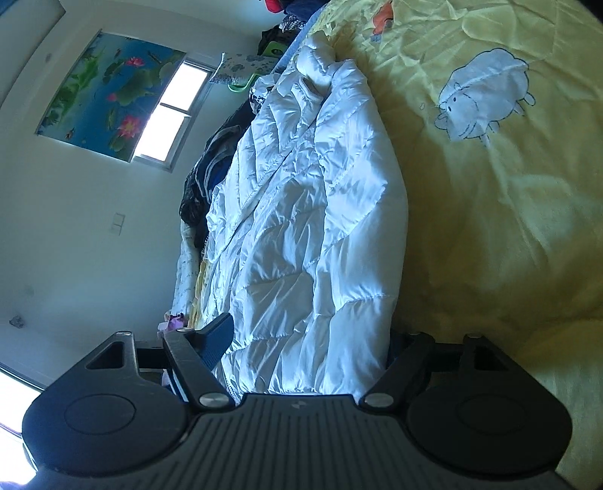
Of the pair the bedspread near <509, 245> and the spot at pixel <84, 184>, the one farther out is the spot at pixel <84, 184>.
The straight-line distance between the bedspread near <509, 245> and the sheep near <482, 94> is 8.8cm.
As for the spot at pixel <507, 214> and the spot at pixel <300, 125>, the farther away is the spot at pixel <300, 125>.
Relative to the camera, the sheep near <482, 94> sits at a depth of 11.4cm.
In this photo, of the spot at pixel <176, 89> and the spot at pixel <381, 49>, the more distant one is the spot at pixel <176, 89>.
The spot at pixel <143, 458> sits 3.4cm from the camera.
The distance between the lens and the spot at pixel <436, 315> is 12.3cm.
